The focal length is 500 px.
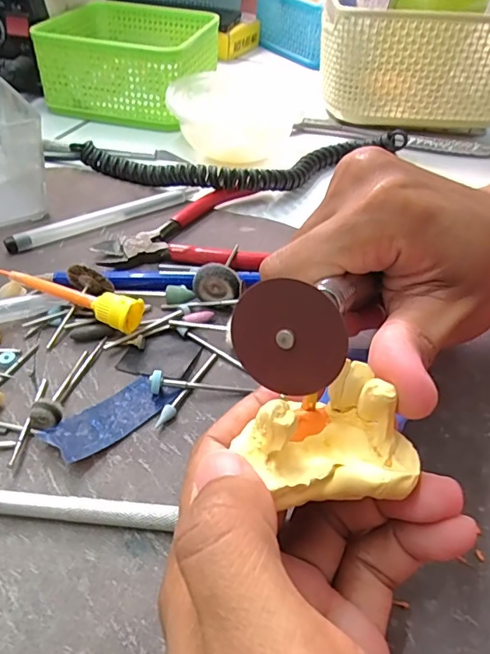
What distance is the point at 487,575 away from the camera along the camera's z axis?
17.2 cm

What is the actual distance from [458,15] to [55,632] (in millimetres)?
440

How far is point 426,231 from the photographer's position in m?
0.165

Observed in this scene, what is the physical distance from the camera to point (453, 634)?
159 mm

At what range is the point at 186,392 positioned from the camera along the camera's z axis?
216 millimetres

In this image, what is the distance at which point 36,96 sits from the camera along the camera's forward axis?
433 mm

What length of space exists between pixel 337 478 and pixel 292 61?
21.86 inches

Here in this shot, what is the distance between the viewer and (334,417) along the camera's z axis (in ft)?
0.479

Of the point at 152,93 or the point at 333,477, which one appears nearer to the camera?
the point at 333,477

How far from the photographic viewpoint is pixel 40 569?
0.534 feet

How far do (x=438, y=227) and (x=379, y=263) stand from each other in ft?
0.073

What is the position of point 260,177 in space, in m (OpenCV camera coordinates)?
(0.010, -0.098, 0.326)

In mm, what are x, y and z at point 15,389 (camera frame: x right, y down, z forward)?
(-98, 27, 212)

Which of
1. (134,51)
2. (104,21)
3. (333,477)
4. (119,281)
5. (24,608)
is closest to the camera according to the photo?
(333,477)

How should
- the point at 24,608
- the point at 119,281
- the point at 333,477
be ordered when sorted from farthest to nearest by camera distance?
1. the point at 119,281
2. the point at 24,608
3. the point at 333,477

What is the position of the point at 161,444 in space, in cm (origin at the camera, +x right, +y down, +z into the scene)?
(-3.3, 4.7, 19.9)

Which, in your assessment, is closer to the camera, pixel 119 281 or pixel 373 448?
pixel 373 448

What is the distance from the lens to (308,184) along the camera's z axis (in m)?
0.364

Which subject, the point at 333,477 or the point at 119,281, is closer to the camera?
the point at 333,477

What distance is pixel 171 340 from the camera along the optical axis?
9.44 inches

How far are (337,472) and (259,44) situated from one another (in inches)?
23.41

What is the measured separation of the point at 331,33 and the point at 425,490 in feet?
1.255

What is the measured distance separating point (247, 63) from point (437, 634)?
570mm
